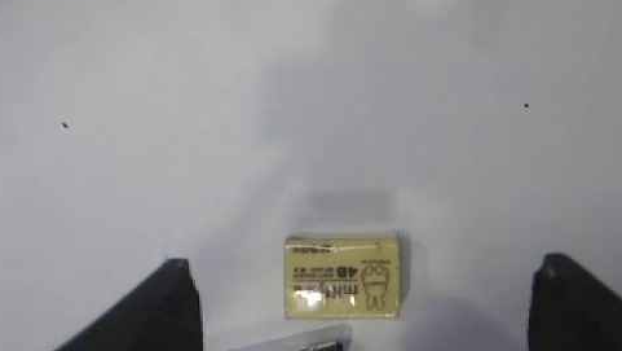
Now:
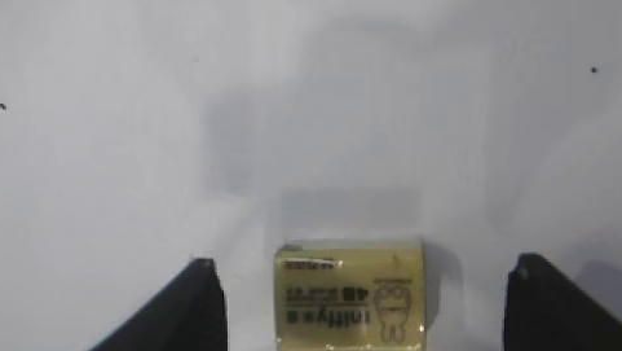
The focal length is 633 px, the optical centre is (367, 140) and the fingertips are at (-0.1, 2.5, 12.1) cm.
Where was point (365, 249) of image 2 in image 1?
[355, 238]
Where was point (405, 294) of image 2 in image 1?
[385, 272]
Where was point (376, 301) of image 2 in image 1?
[363, 277]
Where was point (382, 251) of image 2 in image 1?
[368, 240]
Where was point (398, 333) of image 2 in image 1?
[379, 302]
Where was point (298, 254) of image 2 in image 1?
[302, 242]
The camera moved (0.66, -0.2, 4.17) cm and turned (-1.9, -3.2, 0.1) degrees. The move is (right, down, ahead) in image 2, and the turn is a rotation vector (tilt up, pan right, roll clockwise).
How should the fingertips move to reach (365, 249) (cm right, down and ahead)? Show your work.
Same point in image 1: (355, 238)
Lens distortion: small
Without the rotation = (355, 238) rotated by (1.9, 3.2, -0.1) degrees = (390, 217)
Disparity in y = 217 - 249 = -32 px
Pixels from centre = 217 - 140 = 77 px
Depth = (focal length * move down - pixels from centre * move ahead) / disparity = (633 * (-0.2) - 77 * 4.17) / (-32) = (-126.6 - 321.09) / (-32) = -447.69 / (-32) = 14.0 cm
Right of the camera = (x - centre x) * depth / focal length = (365 - 367) * 14.0 / 633 = 0.0 cm
Down from the camera = (y - centre y) * depth / focal length = (249 - 140) * 14.0 / 633 = 2.4 cm
From the fingertips = (right, down, depth) - fingertips = (0.0, 2.4, 14.0) - (-0.1, 2.5, 12.1) = (0.1, -0.1, 1.9) cm
Would closing now pinch that exact spot? no
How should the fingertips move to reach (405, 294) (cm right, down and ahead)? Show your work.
Same point in image 1: (385, 272)
Lens distortion: small
Without the rotation = (385, 272) rotated by (1.9, 3.2, -0.1) degrees = (420, 251)
Disparity in y = 251 - 294 = -43 px
Pixels from centre = 251 - 140 = 111 px
Depth = (focal length * move down - pixels from centre * move ahead) / disparity = (633 * (-0.2) - 111 * 4.17) / (-43) = (-126.6 - 462.87) / (-43) = -589.47 / (-43) = 13.7 cm
Right of the camera = (x - centre x) * depth / focal length = (405 - 367) * 13.7 / 633 = 0.8 cm
Down from the camera = (y - centre y) * depth / focal length = (294 - 140) * 13.7 / 633 = 3.3 cm
From the fingertips = (right, down, depth) - fingertips = (0.8, 3.3, 13.7) - (-0.1, 2.5, 12.1) = (0.9, 0.8, 1.6) cm
Would closing now pinch that exact spot? maybe
